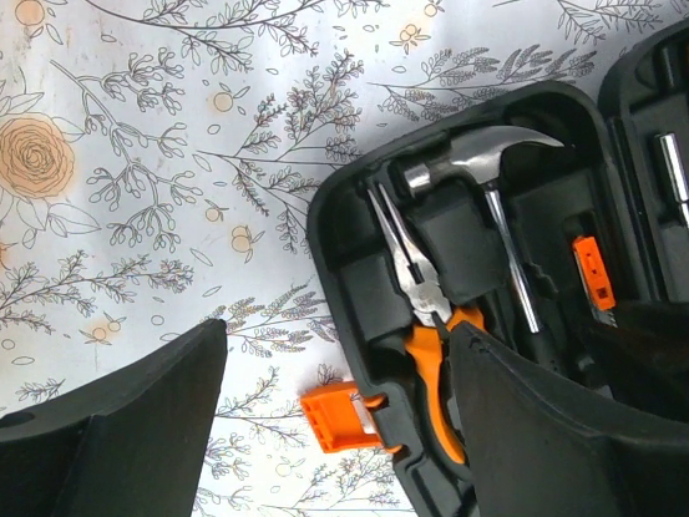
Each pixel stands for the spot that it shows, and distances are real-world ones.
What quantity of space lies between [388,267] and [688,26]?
0.172 metres

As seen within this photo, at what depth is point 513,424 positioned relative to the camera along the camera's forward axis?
0.301 ft

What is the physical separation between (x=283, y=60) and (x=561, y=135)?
0.134m

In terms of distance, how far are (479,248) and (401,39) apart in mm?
107

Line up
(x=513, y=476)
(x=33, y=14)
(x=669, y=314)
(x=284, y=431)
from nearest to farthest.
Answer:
(x=513, y=476) → (x=669, y=314) → (x=33, y=14) → (x=284, y=431)

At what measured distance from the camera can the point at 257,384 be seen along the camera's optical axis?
26.3 centimetres

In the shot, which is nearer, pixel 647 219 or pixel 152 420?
pixel 152 420

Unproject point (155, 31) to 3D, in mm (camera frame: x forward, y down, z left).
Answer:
(226, -105, 88)

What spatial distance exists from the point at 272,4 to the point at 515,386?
20.7cm

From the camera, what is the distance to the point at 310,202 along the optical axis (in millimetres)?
225

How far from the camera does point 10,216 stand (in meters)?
0.238

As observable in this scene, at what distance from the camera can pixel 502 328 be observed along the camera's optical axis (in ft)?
0.790

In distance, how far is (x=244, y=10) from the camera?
22.6cm

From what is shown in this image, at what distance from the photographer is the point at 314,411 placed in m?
0.260

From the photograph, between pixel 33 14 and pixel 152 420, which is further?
pixel 33 14

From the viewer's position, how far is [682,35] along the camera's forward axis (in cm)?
21.9

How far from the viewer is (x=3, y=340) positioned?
0.250 metres

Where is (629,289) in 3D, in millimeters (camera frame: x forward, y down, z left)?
(232, 15, -139)

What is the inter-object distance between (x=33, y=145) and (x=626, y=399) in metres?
0.291

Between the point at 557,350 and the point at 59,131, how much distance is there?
268mm

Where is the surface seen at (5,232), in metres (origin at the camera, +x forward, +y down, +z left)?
(0.240, -0.013, 0.169)

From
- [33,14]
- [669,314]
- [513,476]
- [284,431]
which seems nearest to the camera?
[513,476]
